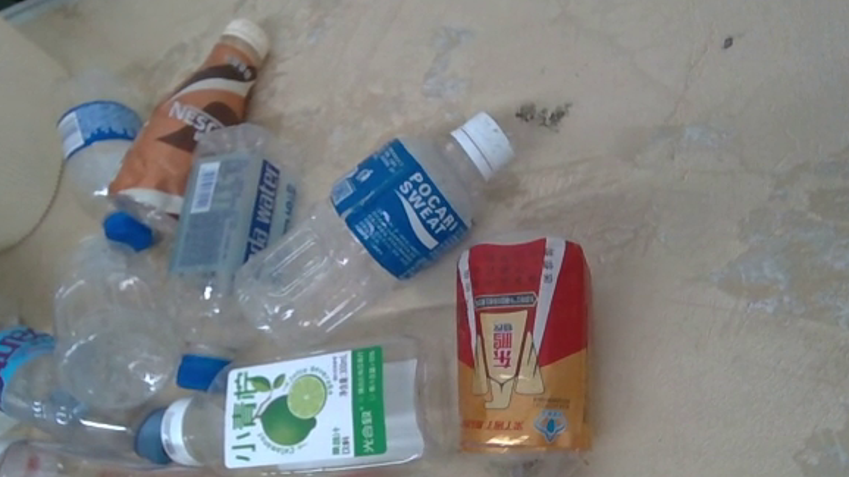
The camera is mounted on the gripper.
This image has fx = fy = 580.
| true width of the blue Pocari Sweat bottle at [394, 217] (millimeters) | 61 |
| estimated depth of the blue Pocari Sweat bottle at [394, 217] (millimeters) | 281 |
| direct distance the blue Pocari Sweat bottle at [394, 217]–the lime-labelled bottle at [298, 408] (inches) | 4.2 |
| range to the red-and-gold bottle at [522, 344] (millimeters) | 237 |
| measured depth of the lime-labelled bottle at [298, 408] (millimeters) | 291 |
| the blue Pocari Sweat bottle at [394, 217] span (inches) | 6.3 |
